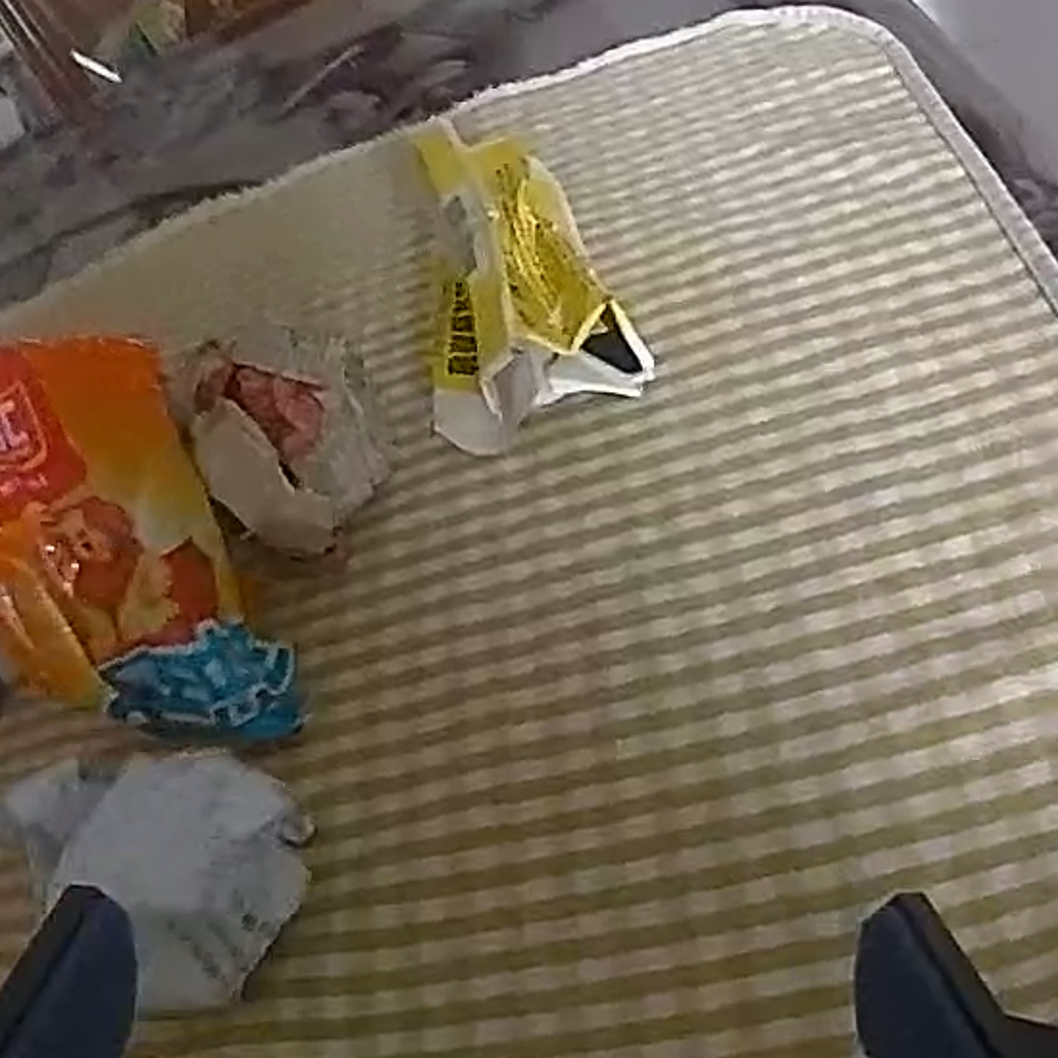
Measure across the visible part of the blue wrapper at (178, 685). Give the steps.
True size ≈ 5.1 cm
Edge pixels: (104, 685), (301, 685)
Size in the image = 301 − 104 = 197 px
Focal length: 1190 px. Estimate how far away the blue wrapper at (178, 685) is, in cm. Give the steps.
Distance = focal length × true size / size in the image = 1190 × 5.1 / 197 = 30.8 cm
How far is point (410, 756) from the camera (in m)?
0.287
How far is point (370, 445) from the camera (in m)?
0.345
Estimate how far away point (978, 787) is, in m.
0.220
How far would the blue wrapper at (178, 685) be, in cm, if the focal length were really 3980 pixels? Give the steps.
Distance = focal length × true size / size in the image = 3980 × 5.1 / 197 = 103.0 cm
